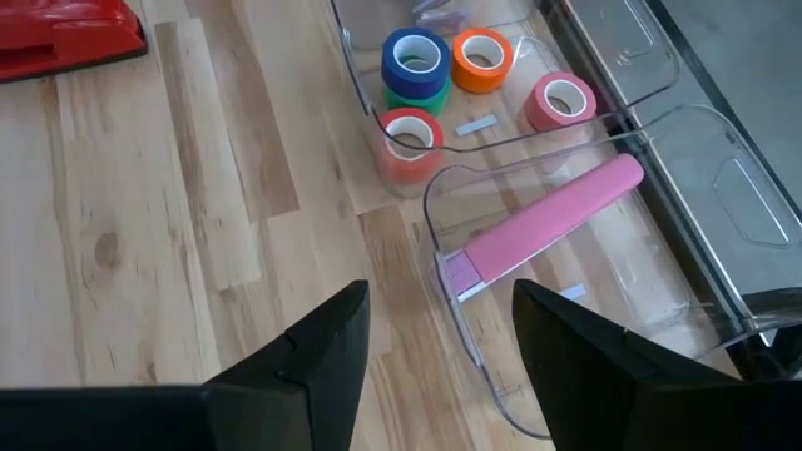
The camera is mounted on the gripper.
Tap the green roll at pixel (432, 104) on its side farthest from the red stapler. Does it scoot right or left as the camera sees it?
Left.

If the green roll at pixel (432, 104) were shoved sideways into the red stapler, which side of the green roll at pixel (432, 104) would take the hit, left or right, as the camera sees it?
Left.

